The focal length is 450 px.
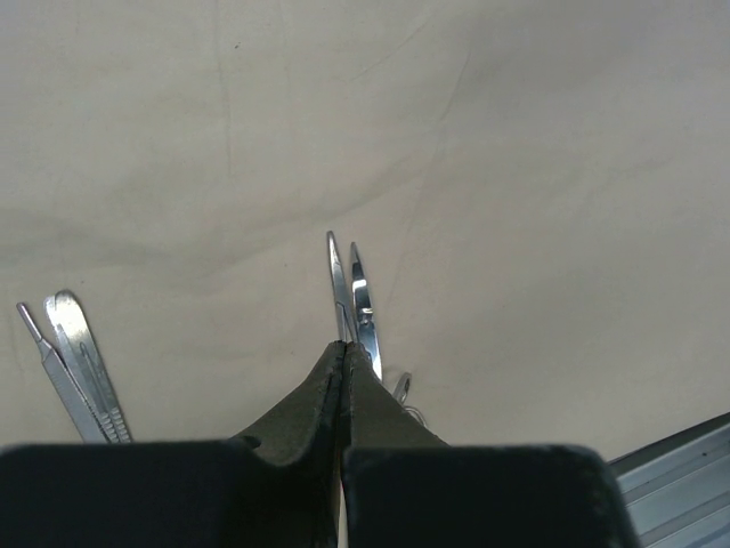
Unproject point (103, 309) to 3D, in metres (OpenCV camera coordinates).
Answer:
(-0.150, 0.018, 0.245)

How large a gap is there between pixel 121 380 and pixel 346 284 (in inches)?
5.36

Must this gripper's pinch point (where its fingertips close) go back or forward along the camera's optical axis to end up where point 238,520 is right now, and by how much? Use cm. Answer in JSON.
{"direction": "back", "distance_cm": 11.3}

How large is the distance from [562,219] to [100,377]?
29.2cm

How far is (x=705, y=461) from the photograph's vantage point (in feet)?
0.960

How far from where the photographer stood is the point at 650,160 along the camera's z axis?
0.300 meters

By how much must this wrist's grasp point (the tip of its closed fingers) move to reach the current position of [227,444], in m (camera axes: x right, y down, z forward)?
(-0.003, -0.011, -0.113)

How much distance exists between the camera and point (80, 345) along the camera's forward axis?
242 millimetres

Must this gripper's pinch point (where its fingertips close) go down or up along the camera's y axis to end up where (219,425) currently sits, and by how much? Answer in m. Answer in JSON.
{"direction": "down", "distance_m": 0.059}

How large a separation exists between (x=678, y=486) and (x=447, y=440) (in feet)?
0.528

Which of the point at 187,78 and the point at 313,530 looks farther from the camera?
the point at 187,78

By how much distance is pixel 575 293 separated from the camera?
0.287m

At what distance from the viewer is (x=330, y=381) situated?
10.7 cm

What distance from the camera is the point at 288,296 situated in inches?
10.25

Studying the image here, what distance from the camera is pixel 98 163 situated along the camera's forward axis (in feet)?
0.816

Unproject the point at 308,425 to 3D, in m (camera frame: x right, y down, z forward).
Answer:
(-0.012, 0.027, 0.082)

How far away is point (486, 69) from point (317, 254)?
163 millimetres

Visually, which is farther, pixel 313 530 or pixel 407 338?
pixel 407 338

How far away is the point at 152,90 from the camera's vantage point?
25.5 cm

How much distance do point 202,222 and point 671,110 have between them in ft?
1.051

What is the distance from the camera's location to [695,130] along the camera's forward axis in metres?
0.306

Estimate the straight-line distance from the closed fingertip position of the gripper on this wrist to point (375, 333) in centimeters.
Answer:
11.8

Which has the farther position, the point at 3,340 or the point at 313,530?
the point at 3,340

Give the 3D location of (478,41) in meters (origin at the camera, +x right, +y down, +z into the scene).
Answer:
(0.069, -0.154, 0.287)

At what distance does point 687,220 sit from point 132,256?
0.356 m
